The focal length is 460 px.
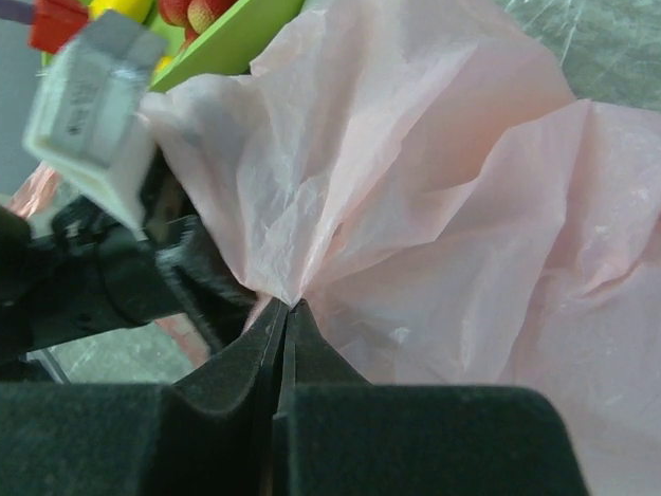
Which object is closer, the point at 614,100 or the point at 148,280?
the point at 148,280

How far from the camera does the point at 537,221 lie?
0.604 feet

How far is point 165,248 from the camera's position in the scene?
0.161 metres

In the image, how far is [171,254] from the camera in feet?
0.513

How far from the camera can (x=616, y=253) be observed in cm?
20.2

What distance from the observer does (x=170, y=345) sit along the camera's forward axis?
1.499ft

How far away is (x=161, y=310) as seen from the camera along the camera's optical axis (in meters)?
0.212

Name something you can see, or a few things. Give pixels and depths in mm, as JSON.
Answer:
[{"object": "bag", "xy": [506, 209], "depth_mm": 181}]

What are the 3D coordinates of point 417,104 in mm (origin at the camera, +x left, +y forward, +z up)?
(-29, 158, 49)

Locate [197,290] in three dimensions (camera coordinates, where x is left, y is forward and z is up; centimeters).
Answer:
(4.8, 16.3, -1.5)

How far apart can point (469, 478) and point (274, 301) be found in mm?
109

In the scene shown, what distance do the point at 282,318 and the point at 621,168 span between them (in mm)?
161

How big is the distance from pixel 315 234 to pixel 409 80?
0.064 meters

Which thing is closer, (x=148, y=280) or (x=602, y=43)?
(x=148, y=280)

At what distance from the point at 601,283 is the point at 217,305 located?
16.8cm

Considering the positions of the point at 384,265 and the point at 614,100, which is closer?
the point at 384,265

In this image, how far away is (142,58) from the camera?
0.479ft

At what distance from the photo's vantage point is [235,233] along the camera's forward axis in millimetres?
160
